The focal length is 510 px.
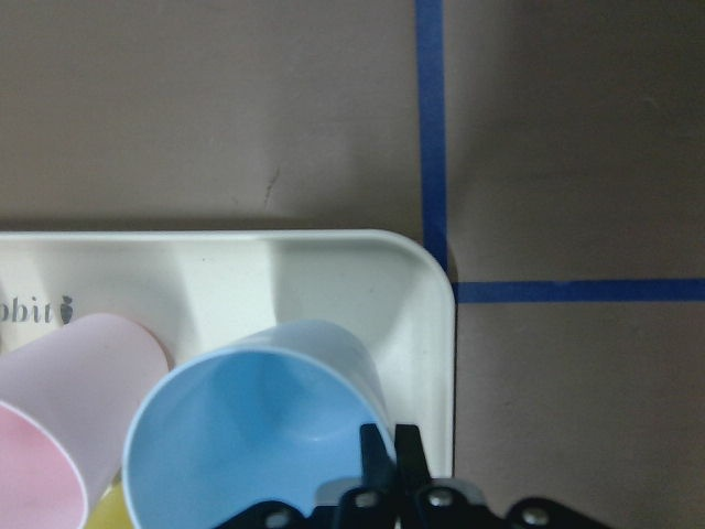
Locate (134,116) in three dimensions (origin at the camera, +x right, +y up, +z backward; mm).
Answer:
(-96, 64, -219)

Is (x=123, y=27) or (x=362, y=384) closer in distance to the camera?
(x=362, y=384)

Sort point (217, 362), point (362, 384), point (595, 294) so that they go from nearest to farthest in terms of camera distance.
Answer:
point (362, 384) < point (217, 362) < point (595, 294)

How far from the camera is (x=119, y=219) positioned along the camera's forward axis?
239mm

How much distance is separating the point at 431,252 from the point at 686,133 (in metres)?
0.10

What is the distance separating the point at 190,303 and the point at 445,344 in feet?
0.40

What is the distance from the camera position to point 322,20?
0.19m

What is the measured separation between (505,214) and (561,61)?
60 millimetres

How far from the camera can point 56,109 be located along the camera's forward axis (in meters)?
0.22

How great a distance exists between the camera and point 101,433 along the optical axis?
7.68 inches

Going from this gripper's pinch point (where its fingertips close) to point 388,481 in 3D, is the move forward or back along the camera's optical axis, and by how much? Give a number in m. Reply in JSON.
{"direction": "back", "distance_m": 0.036}

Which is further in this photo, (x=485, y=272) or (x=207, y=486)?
(x=485, y=272)

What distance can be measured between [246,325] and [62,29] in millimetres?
149

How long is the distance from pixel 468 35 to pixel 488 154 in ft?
0.15

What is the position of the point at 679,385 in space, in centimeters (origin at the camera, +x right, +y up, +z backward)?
(14.3, -5.4, -22.5)

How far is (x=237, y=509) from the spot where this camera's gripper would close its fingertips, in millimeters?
64

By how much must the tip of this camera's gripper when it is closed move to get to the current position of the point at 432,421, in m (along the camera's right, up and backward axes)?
(0.025, -0.018, -0.087)

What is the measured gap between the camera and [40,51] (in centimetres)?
21.5

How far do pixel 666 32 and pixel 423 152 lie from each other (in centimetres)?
9.4

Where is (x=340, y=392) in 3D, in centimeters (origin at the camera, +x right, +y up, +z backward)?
(-0.7, -5.6, -22.2)

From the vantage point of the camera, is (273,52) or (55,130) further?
(55,130)

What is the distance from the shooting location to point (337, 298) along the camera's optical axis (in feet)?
0.76

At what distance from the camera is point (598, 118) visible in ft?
0.63

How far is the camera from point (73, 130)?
226mm

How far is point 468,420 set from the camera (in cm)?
25.0

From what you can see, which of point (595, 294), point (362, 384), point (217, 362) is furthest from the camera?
point (595, 294)

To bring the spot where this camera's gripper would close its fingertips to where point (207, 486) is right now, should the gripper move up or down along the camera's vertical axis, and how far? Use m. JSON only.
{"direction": "down", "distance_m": 0.019}
